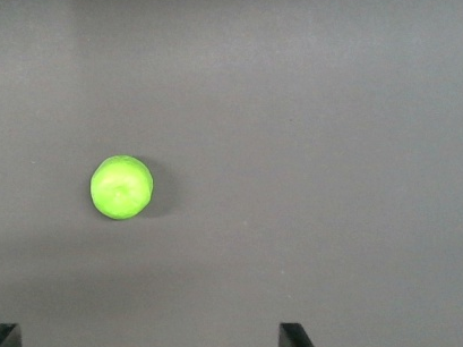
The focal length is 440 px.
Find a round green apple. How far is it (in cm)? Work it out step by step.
Location: (121, 188)
Edges: (98, 210), (144, 165)
Size in the image = √((144 - 98)² + (210 - 165)²) = 64 px
Physical size ≈ 7.8 cm
Distance from the camera = focal length · physical size / size in the image = 440 · 7.8 / 64 = 53.6 cm
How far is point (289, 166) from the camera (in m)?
0.572
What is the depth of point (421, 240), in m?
0.588
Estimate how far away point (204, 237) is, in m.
0.593
